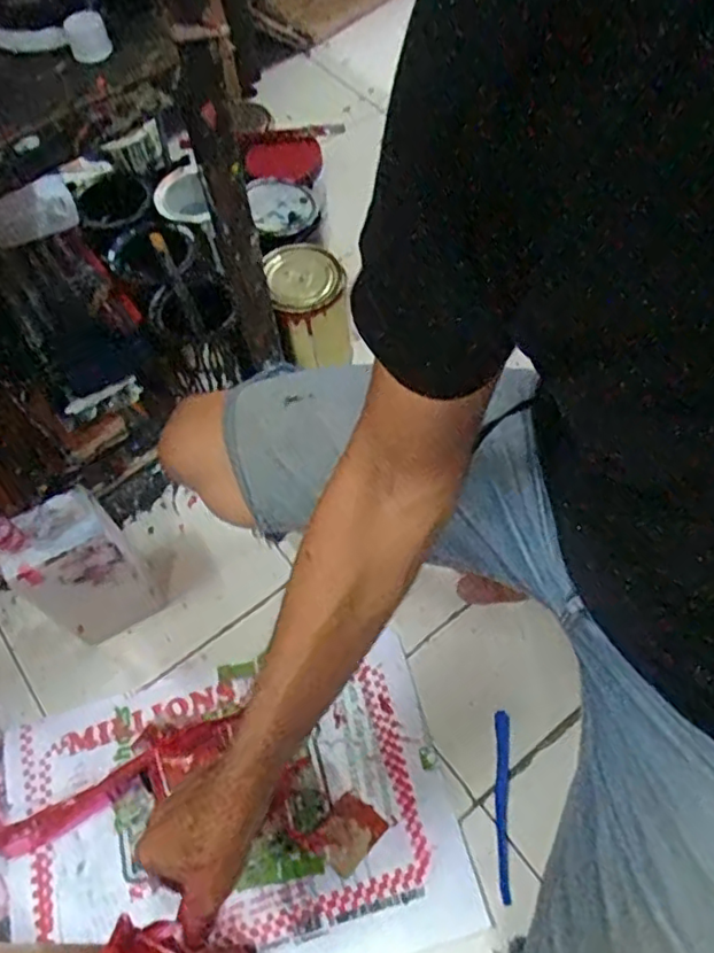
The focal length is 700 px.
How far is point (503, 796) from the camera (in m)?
0.674
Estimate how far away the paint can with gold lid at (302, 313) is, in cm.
87.8
